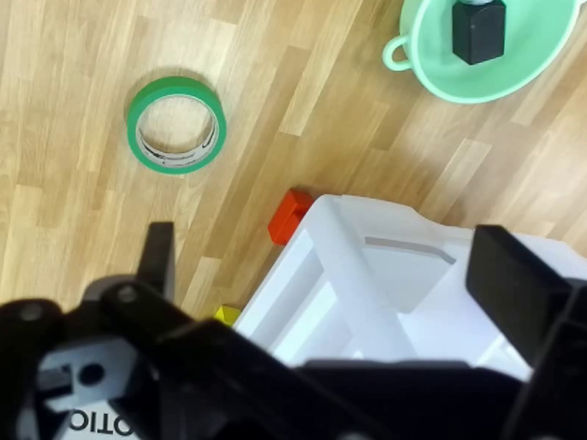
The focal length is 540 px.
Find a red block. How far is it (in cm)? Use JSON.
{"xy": [289, 216], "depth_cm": 62.4}
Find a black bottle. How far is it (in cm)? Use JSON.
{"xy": [479, 31], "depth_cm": 51.2}
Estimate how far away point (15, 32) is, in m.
0.497
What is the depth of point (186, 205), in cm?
63.0
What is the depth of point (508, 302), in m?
0.138
